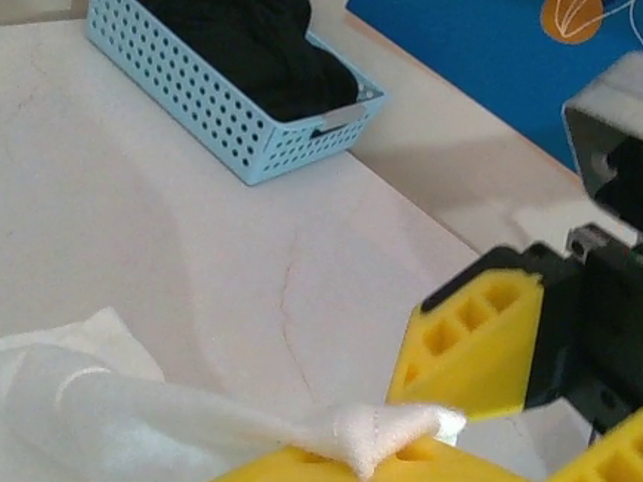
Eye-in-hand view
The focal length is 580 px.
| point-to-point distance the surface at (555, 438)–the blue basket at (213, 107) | 438 millimeters. |
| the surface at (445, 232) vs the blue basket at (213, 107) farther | The surface at (445, 232). |
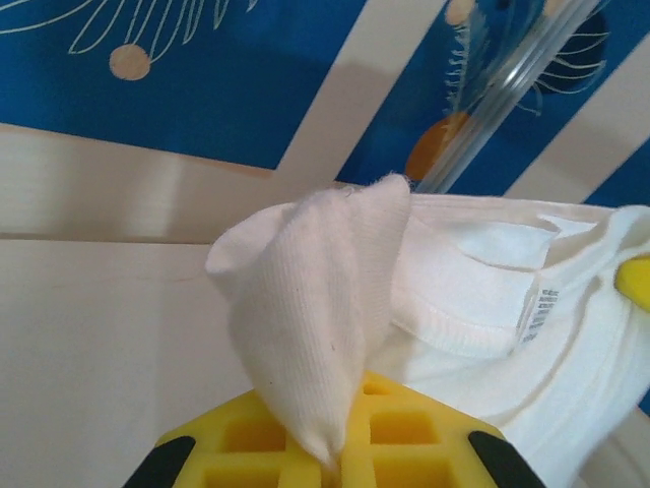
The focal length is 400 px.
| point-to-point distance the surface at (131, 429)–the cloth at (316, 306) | 351 millimeters. |
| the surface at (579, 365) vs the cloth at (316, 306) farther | The surface at (579, 365). |
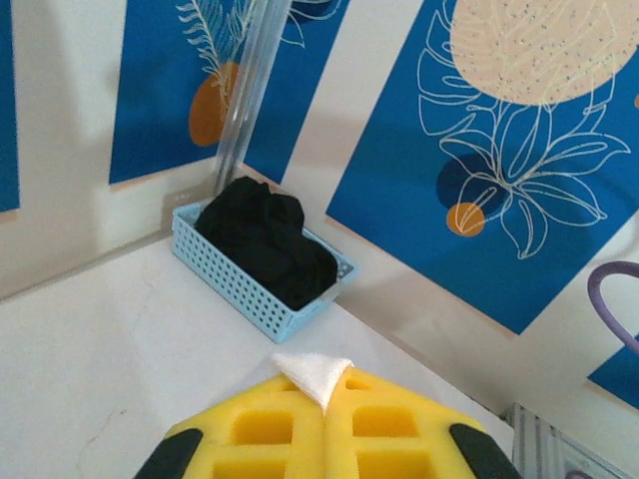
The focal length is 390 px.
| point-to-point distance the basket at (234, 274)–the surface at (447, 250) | 366 millimeters. |
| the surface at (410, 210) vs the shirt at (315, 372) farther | The surface at (410, 210). |
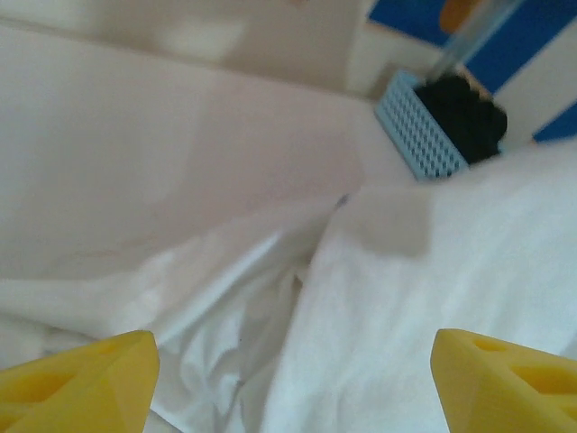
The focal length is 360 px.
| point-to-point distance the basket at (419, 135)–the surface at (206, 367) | 502 millimeters. |
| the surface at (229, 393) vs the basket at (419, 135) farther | The basket at (419, 135). |
